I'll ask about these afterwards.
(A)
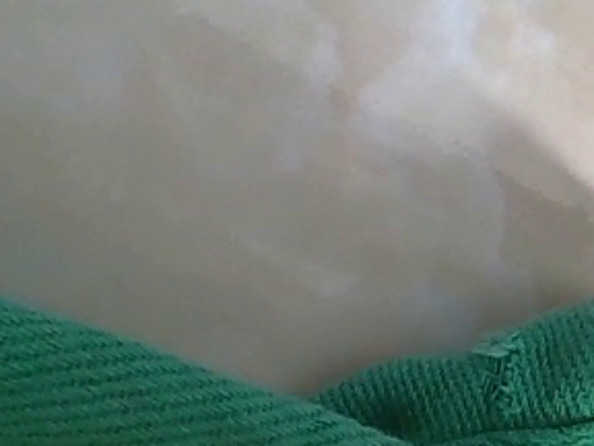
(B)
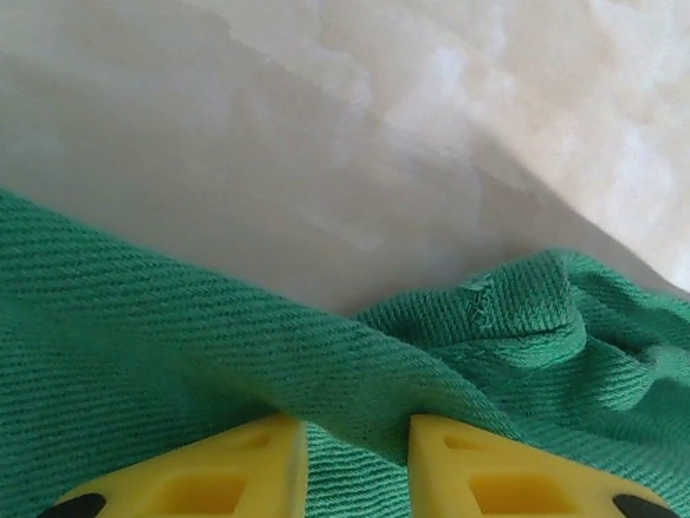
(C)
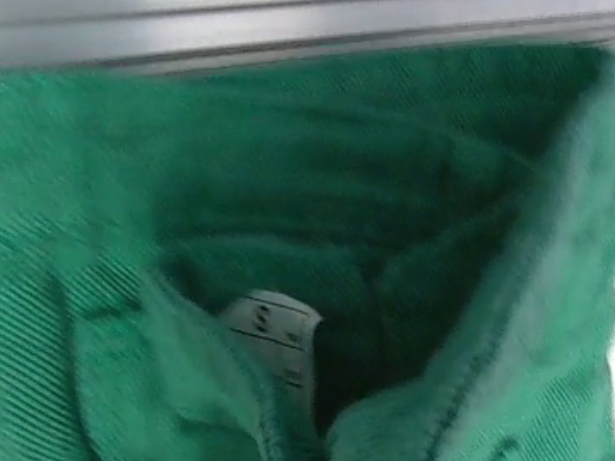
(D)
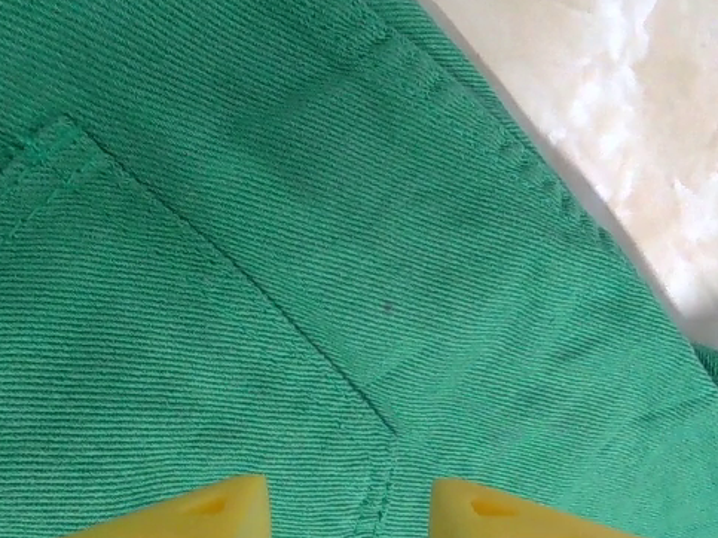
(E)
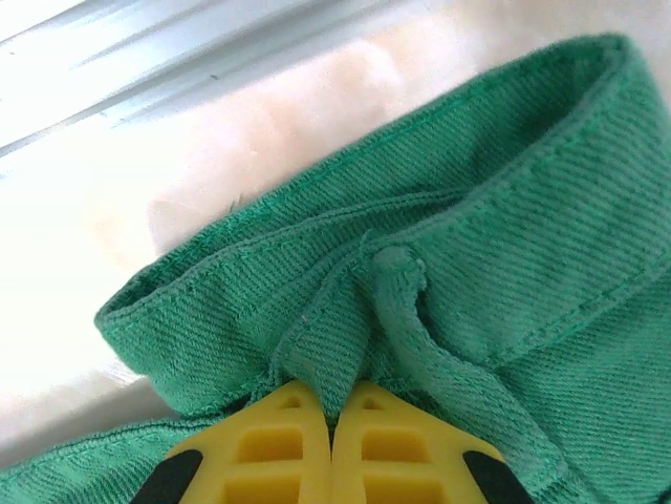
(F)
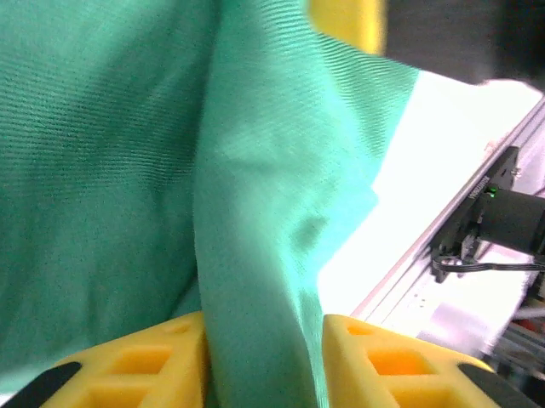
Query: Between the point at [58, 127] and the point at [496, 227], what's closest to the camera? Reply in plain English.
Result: The closer one is the point at [58, 127].
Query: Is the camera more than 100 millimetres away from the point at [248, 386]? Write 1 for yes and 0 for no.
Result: 0
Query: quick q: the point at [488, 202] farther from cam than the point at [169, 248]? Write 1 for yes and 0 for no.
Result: 1
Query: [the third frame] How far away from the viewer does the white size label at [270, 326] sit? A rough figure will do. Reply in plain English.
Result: About 131 millimetres from the camera.
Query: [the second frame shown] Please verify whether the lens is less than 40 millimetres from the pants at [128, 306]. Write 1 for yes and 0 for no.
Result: 0
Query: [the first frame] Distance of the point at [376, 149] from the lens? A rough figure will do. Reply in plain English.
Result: The point at [376, 149] sits about 102 millimetres away.
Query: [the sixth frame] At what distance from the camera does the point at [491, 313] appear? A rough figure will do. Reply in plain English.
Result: It's 652 millimetres away.
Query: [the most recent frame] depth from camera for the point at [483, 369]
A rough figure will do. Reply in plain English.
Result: The depth is 62 millimetres.
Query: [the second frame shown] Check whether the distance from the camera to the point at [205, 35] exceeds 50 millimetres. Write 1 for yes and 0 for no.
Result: 1
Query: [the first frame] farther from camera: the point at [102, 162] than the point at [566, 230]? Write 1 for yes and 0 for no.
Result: 0
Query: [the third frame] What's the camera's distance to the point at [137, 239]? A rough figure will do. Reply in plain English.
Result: Looks like 138 millimetres.
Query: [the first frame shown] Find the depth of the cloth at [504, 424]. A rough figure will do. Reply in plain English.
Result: About 99 millimetres.
